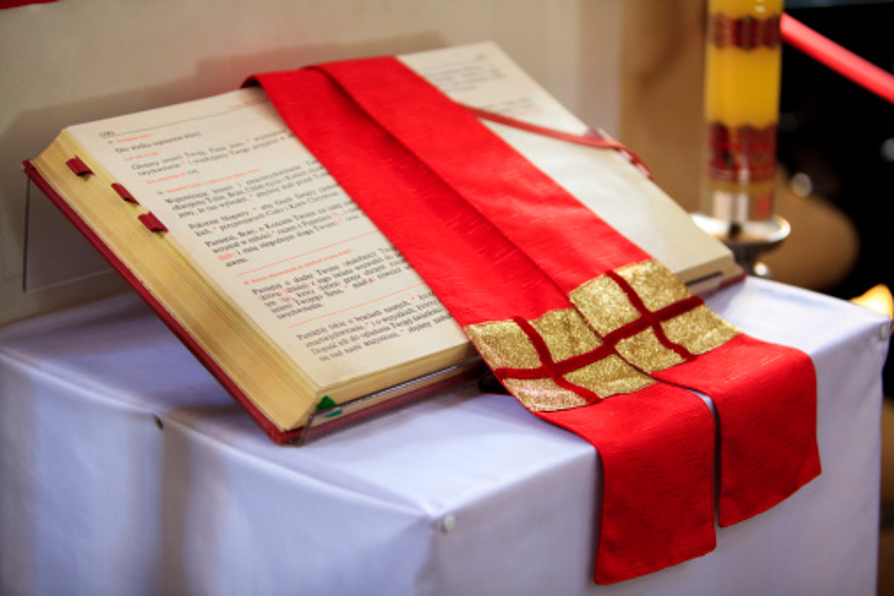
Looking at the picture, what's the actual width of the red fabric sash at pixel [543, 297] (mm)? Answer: I'd put it at 118 mm.
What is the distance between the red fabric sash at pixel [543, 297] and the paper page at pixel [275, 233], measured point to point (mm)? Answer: approx 177 mm
